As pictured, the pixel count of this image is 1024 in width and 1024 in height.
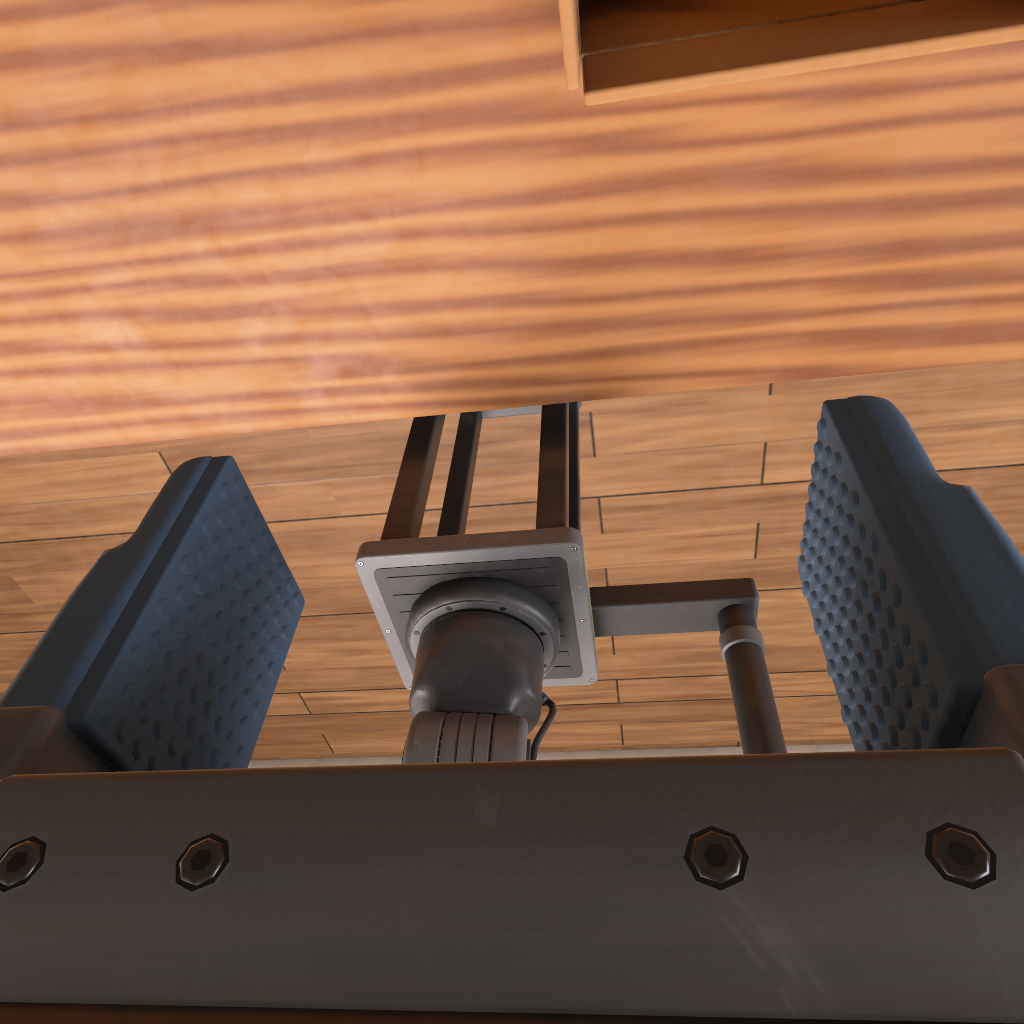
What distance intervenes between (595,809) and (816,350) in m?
0.647

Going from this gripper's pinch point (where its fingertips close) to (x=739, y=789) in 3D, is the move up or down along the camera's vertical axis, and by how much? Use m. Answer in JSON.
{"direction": "down", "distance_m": 0.023}

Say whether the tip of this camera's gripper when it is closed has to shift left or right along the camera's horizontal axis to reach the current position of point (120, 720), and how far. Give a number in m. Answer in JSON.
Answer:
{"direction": "left", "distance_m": 0.052}

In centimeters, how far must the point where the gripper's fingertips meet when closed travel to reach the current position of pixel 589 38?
36.5

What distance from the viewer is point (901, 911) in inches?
2.10

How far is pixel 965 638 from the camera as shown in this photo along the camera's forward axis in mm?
77

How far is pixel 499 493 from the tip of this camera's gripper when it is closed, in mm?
1621

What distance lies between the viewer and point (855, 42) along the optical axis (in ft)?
1.010

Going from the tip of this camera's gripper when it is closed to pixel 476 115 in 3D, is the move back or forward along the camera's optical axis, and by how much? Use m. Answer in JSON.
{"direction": "forward", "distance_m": 0.397}

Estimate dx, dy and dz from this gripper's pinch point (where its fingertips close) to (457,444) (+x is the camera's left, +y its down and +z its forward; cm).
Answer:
(7.4, -8.8, 83.6)

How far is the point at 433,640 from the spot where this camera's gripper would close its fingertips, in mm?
479

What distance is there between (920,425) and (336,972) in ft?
5.741

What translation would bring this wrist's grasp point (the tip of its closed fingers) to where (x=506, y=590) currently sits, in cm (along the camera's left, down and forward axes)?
(0.7, 6.3, 47.3)

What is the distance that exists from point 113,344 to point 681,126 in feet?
1.694

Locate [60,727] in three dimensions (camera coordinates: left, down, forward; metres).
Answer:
(0.053, 0.025, 0.087)

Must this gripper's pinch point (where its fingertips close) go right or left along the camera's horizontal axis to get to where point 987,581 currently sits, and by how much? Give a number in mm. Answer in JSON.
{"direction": "right", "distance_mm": 49}

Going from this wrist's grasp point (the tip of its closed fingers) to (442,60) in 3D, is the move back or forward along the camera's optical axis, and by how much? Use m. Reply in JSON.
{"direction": "forward", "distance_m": 0.375}

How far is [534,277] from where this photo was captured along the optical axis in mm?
606

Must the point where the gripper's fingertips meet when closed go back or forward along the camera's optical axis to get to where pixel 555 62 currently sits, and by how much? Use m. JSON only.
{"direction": "forward", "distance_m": 0.372}

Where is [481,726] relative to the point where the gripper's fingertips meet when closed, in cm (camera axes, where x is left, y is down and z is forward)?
(2.5, 15.5, 40.5)
